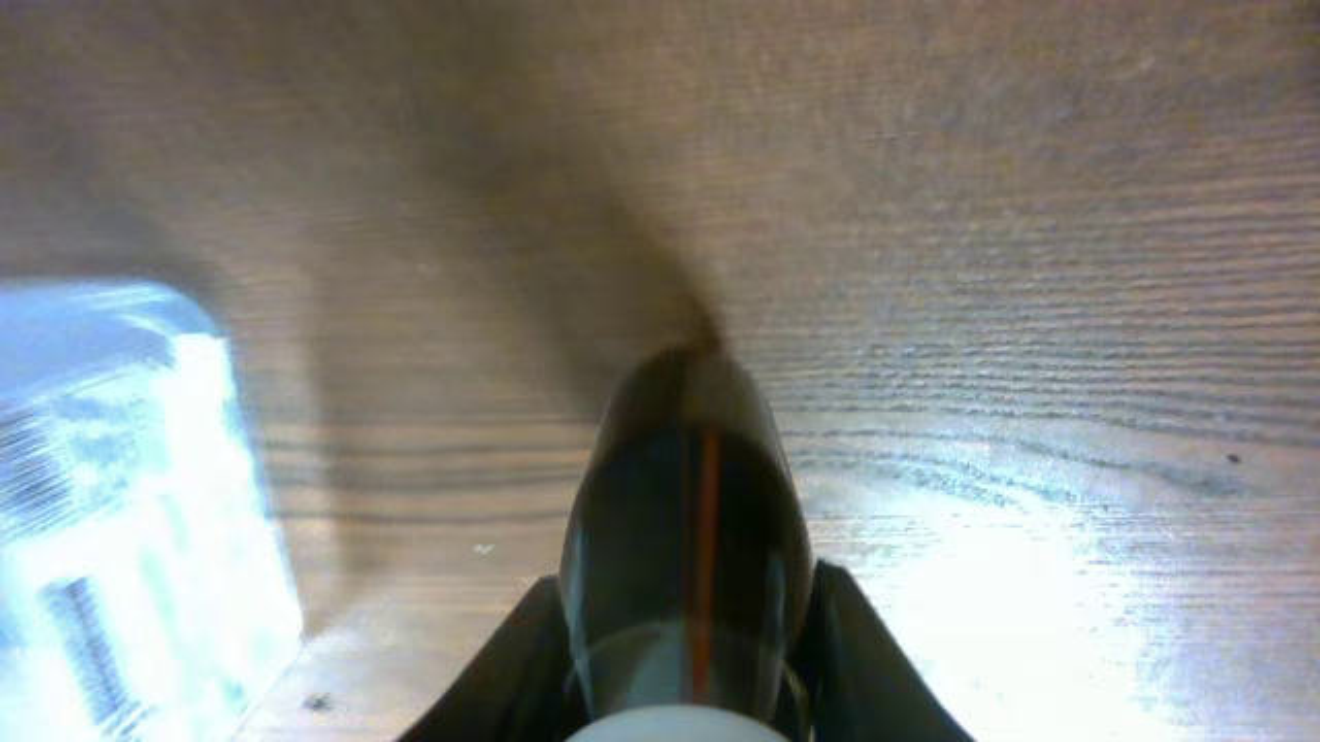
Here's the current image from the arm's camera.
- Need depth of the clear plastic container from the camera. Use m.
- approximately 0.133 meters
